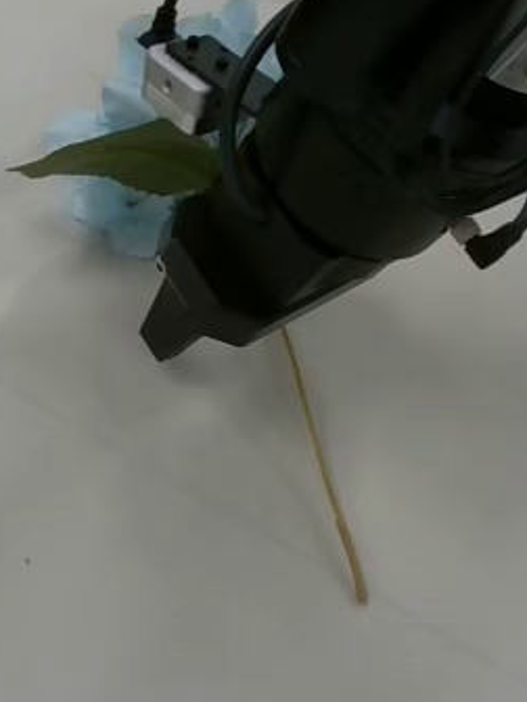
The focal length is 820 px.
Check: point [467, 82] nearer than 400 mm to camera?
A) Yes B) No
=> A
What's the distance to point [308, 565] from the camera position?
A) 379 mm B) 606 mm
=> A
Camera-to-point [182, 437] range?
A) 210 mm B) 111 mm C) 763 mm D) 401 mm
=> D
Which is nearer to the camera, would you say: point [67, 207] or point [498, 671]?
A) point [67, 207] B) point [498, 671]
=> B
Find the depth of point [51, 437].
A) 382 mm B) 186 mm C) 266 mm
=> A
